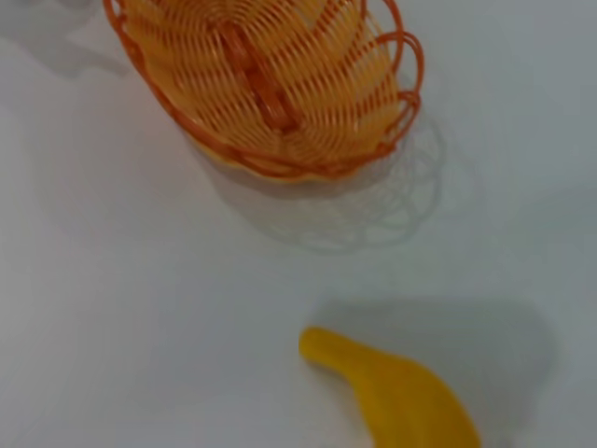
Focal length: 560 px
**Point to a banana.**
(401,397)

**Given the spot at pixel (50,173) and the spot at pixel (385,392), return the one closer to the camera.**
In the comparison between the spot at pixel (50,173) and the spot at pixel (385,392), the closer to the camera is the spot at pixel (385,392).

